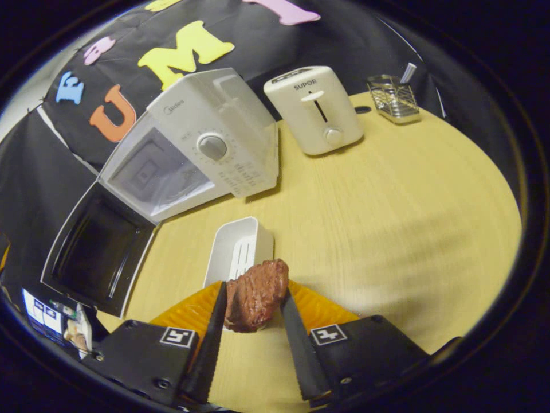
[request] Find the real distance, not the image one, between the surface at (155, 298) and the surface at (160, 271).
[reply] Somewhere around 7.5 centimeters.
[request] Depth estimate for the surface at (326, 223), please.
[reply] It's roughly 23.2 centimeters from the lens.
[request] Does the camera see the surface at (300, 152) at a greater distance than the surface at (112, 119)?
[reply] No.
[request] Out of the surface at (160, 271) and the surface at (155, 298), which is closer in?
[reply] That would be the surface at (155, 298).
